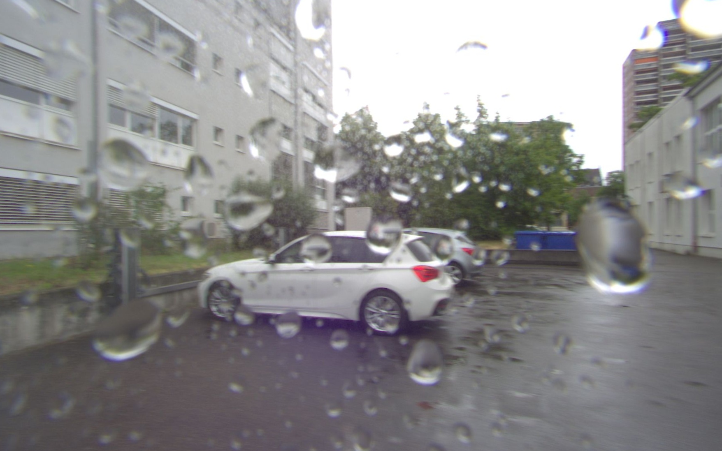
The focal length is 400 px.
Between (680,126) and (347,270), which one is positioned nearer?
(347,270)

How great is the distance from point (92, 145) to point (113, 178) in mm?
1118

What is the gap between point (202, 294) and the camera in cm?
664

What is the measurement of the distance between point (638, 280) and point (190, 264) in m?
12.0

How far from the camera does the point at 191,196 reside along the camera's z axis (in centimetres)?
1593

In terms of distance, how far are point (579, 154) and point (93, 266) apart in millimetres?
53868

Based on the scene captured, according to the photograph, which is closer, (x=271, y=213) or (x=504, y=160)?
(x=271, y=213)

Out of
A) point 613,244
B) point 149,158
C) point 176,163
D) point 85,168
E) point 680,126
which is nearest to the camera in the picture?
point 85,168

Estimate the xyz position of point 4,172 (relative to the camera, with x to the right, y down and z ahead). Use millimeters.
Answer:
(-8520, -1227, 9457)

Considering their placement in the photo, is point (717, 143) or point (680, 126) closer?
point (717, 143)

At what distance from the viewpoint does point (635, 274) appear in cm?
1282

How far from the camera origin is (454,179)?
80.9 feet

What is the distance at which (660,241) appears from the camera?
27.8 meters

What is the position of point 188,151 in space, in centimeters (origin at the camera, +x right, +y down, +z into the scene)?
(-683, -282, 1585)

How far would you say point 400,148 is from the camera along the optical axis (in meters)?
51.2

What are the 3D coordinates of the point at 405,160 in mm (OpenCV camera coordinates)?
(4626, -6433, 42000)

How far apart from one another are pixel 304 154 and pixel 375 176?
49.2ft

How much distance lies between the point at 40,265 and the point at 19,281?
2.31 meters

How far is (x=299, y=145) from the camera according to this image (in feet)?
83.3

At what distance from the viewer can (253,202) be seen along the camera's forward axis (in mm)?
12875

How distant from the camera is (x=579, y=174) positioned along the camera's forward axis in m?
50.1

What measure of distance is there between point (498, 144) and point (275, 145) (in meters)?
13.1

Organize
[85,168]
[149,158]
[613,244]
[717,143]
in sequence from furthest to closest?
[613,244] > [717,143] > [149,158] > [85,168]
